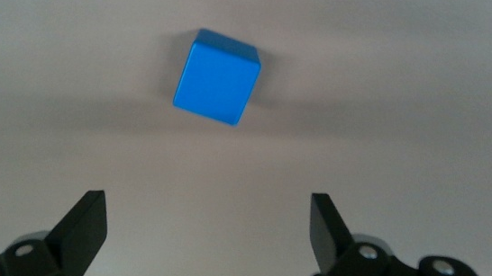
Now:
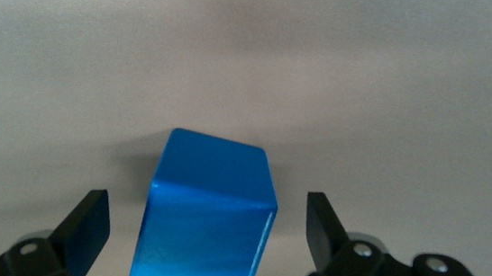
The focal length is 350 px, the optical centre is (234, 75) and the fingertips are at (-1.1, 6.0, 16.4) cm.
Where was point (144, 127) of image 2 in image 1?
[182, 25]
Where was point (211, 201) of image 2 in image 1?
[223, 56]
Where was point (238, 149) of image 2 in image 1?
[241, 44]
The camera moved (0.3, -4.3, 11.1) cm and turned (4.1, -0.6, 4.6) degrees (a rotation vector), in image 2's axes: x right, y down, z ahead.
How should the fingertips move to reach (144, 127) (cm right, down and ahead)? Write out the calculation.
Match in image 1: (182, 25)
Lens distortion: small
Without the rotation = (182, 25) rotated by (-4.1, 0.6, -4.6) degrees = (183, 55)
Shift in y = 55 - 127 = -72 px
Pixels from centre = 55 - 75 = -20 px
Depth = (focal length * move down - pixels from centre * move ahead) / shift = (350 * (-4.3) - (-20) * 11.1) / (-72) = (-1505 - (-222)) / (-72) = -1283 / (-72) = 17.8 cm
Right of the camera = (x - centre x) * depth / focal length = (144 - 234) * 17.8 / 350 = -4.6 cm
Down from the camera = (y - centre y) * depth / focal length = (127 - 75) * 17.8 / 350 = 2.6 cm
Offset = (right, down, depth) - fingertips = (-4.6, 2.6, 17.8) - (-1.1, 6.0, 16.4) = (-3.5, -3.4, 1.4) cm
Is that point where the fingertips would close? no
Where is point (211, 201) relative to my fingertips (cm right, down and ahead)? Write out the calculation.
Match in image 1: (223, 56)
Lens distortion: small
Without the rotation = (223, 56) rotated by (-4.1, 0.6, -4.6) degrees = (226, 82)
Shift in y = 82 - 201 = -119 px
Pixels from centre = 82 - 75 = 7 px
Depth = (focal length * move down - pixels from centre * move ahead) / shift = (350 * (-4.3) - 7 * 11.1) / (-119) = (-1505 - 77.7) / (-119) = -1582.7 / (-119) = 13.3 cm
Right of the camera = (x - centre x) * depth / focal length = (211 - 234) * 13.3 / 350 = -0.9 cm
Down from the camera = (y - centre y) * depth / focal length = (201 - 75) * 13.3 / 350 = 4.8 cm
Offset = (right, down, depth) - fingertips = (-0.9, 4.8, 13.3) - (-1.1, 6.0, 16.4) = (0.2, -1.2, -3.1) cm
Is that point where the fingertips would close? maybe
